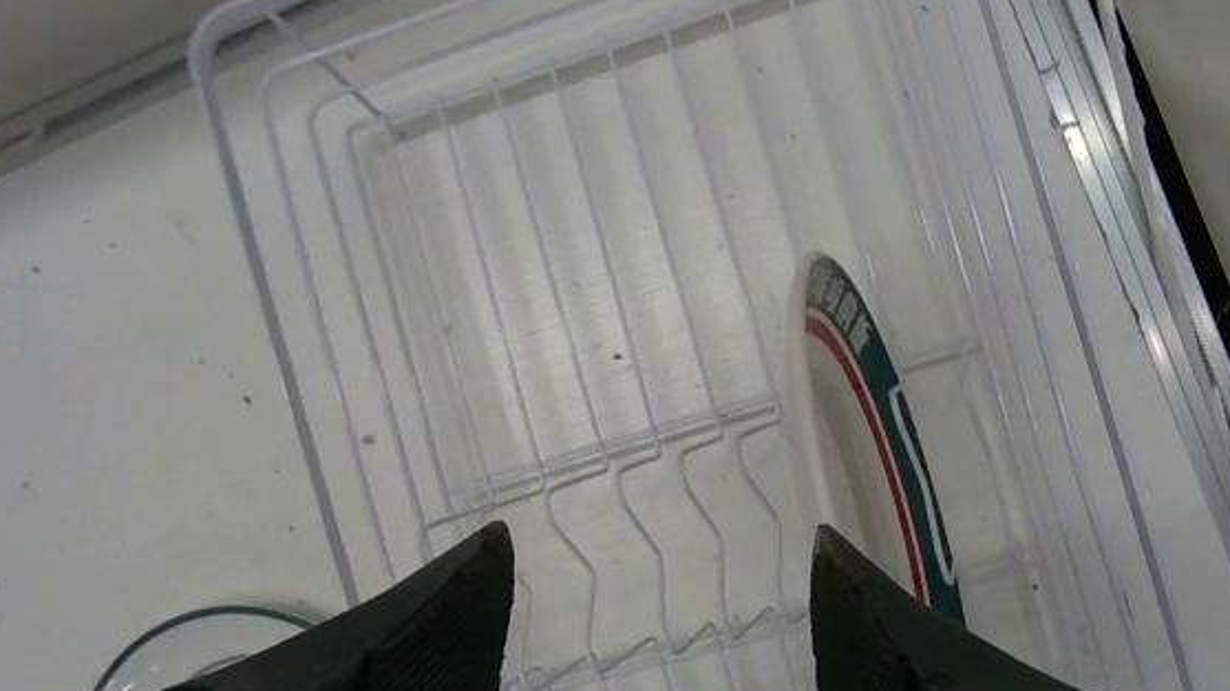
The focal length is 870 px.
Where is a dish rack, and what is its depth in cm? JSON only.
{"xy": [531, 197], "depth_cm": 45.0}
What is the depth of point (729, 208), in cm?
43.9
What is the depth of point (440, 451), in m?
0.460
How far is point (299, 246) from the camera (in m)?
0.462
